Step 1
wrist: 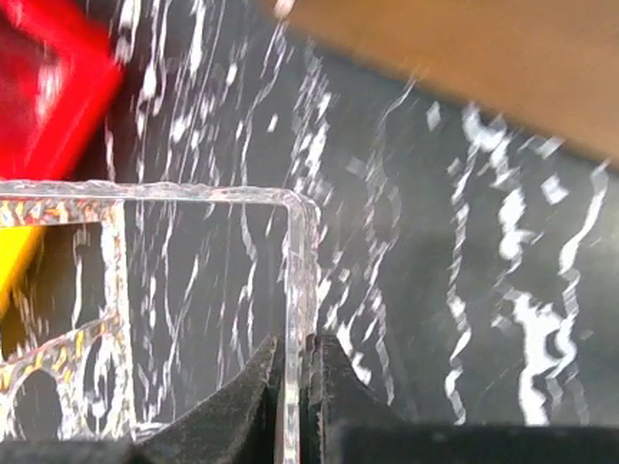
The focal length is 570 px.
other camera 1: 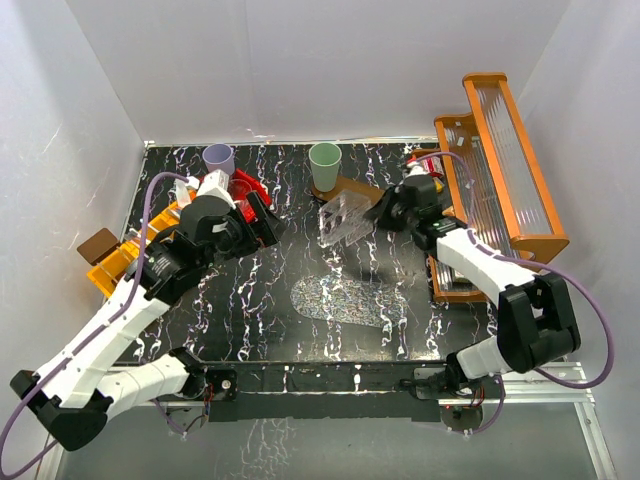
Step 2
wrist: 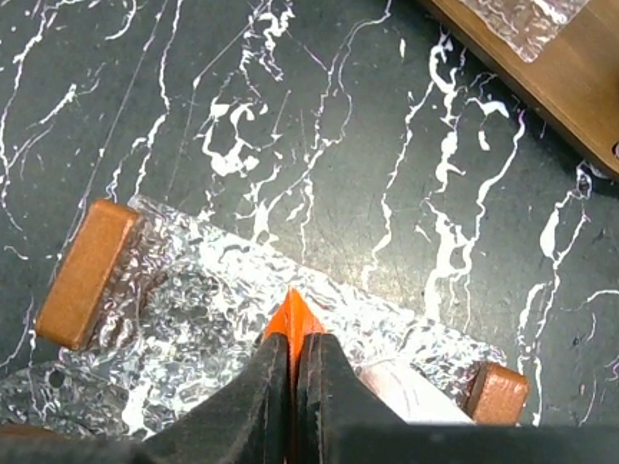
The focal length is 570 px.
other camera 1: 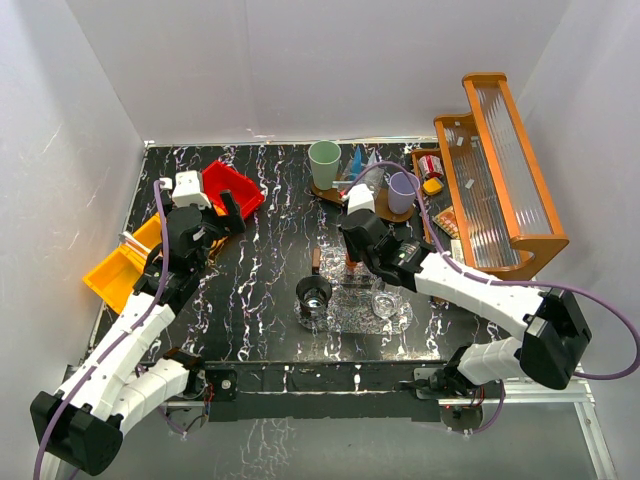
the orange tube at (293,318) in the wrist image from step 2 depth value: 14 centimeters
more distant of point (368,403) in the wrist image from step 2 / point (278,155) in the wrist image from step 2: point (278,155) in the wrist image from step 2
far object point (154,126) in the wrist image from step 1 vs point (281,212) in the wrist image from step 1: point (154,126) in the wrist image from step 1
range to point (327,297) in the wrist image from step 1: 31 centimeters
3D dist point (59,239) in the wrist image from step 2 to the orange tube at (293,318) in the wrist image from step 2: 20 centimeters
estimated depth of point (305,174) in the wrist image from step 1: 32 centimeters
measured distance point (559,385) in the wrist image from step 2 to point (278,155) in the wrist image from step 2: 20 centimeters
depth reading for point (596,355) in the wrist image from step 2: 30 centimeters
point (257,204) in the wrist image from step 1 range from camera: 34 centimeters
